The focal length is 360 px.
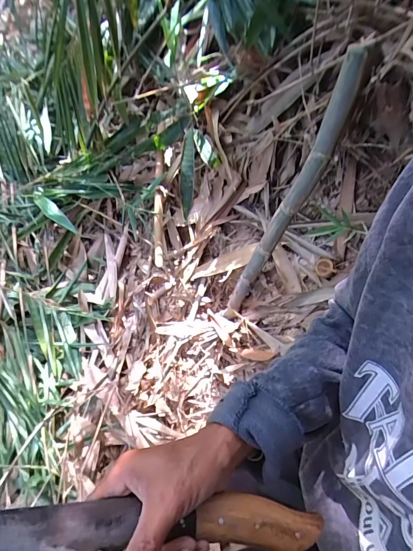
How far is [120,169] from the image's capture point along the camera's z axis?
4.188 ft

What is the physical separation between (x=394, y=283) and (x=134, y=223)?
3.545 feet

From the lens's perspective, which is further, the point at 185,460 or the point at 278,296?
the point at 278,296

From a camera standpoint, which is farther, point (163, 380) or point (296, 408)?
point (163, 380)

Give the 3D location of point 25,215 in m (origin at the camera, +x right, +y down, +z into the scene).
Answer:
(-0.692, -0.228, 1.368)

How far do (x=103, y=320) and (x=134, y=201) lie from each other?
423 millimetres

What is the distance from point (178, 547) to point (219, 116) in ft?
3.542

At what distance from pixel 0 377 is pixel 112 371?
0.355 m

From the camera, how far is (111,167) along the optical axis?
129.1 cm

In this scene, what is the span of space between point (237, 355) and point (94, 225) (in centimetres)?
77.3

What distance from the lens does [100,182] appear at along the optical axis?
127.9 centimetres

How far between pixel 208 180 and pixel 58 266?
710mm

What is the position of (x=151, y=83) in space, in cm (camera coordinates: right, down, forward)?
(-18.9, -66.2, 123.9)

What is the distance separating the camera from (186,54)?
1274 millimetres

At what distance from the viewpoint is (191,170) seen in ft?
3.678

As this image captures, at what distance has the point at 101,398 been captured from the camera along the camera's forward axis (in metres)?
1.108

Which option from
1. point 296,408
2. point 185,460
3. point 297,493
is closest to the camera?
point 185,460

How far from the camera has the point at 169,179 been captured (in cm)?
117.9

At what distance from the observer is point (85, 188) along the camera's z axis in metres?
1.300

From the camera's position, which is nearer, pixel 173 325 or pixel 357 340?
pixel 357 340

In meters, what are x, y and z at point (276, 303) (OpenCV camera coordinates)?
(0.201, 0.081, 1.024)

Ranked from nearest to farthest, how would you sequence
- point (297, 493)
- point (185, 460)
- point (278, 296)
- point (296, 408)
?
1. point (185, 460)
2. point (296, 408)
3. point (297, 493)
4. point (278, 296)

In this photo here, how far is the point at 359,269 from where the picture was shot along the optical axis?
0.324m
